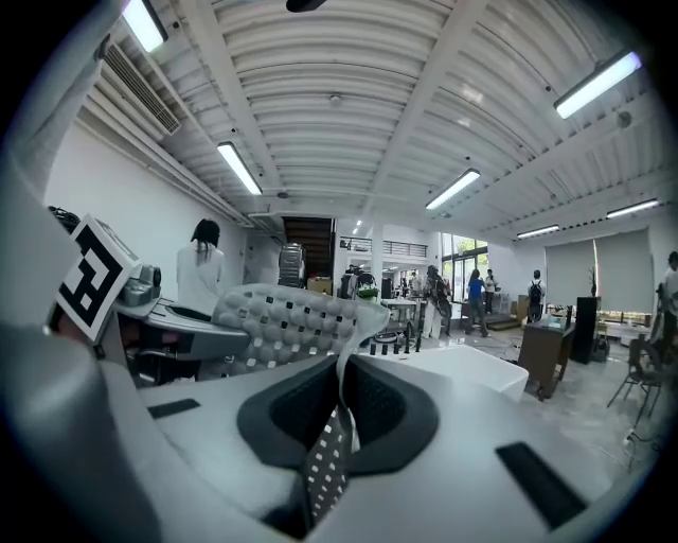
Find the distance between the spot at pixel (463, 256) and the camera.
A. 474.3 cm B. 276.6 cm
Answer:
A.
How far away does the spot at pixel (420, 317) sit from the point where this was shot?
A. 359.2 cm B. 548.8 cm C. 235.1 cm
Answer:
A.
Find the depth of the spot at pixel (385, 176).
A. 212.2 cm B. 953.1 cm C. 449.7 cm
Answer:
A.
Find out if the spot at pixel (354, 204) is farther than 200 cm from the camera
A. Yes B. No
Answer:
A.
